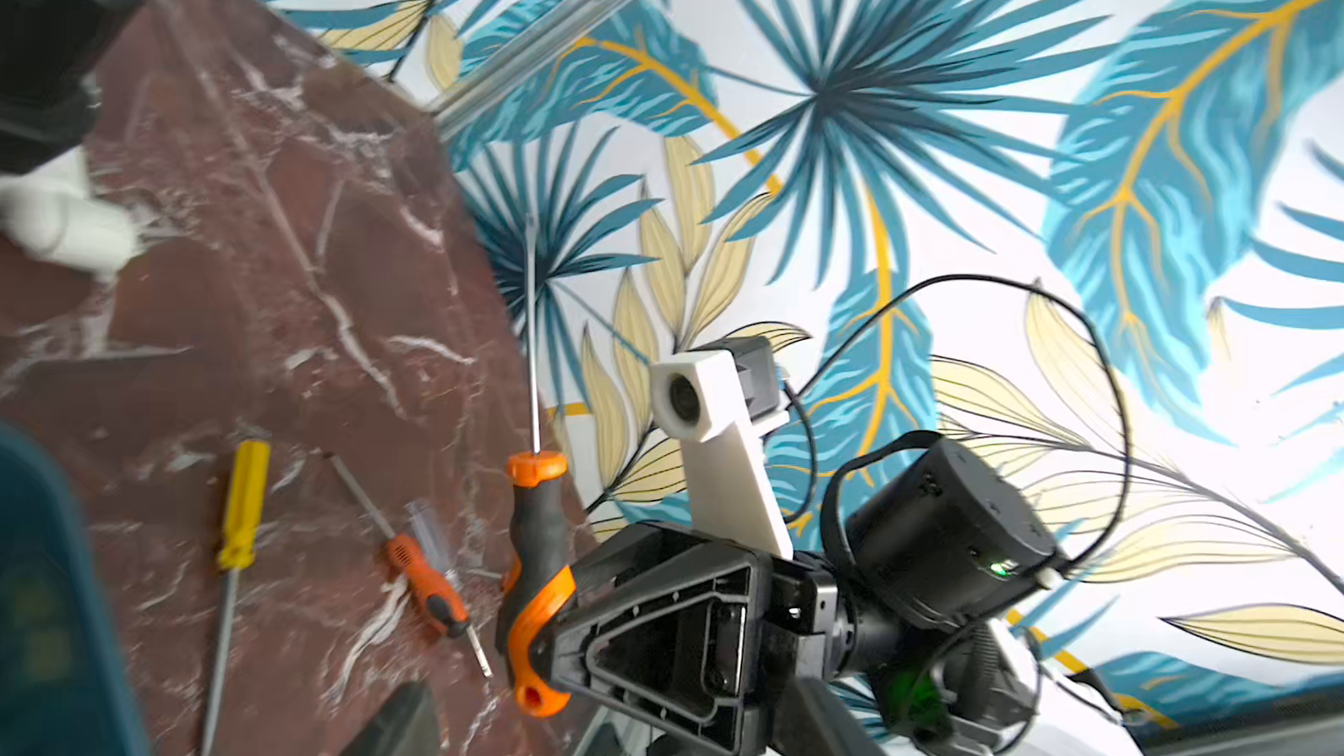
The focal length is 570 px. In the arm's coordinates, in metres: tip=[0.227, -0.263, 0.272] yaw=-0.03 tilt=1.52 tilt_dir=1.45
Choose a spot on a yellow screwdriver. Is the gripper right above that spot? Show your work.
Yellow screwdriver: at (243, 506)
Going straight down, the gripper lands: below the picture
Error right in the picture ≈ 0.014 m
Error up in the picture ≈ 0.175 m
Picture right, in the arm's axes = (cos(yaw), sin(yaw)) = (cos(-0.03), sin(-0.03)) = (1.000, -0.030)
Picture up, in the arm's axes = (-sin(yaw), cos(yaw)) = (0.030, 1.000)
Move = error right * picture right + error up * picture up = 0.014 * (1.000, -0.030) + 0.175 * (0.030, 1.000) = (0.019, 0.175) m
Target = tip + move = (0.227, -0.263) + (0.019, 0.175) = (0.246, -0.088) m
Distance to move = sqrt(0.019^2 + 0.175^2) = 0.176 m
Lined up (within 0.02 m)? 0.176 >= 0.02, so no
